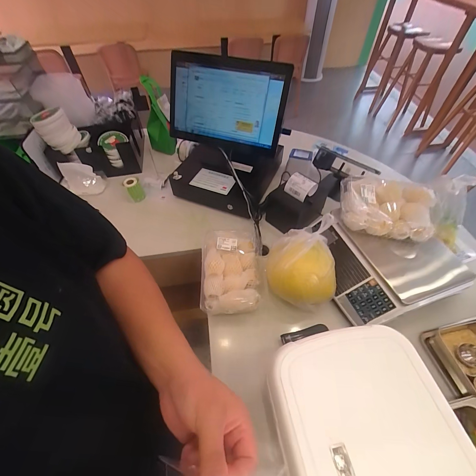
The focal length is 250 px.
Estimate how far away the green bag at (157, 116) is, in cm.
90.8
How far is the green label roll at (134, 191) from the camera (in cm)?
85.9
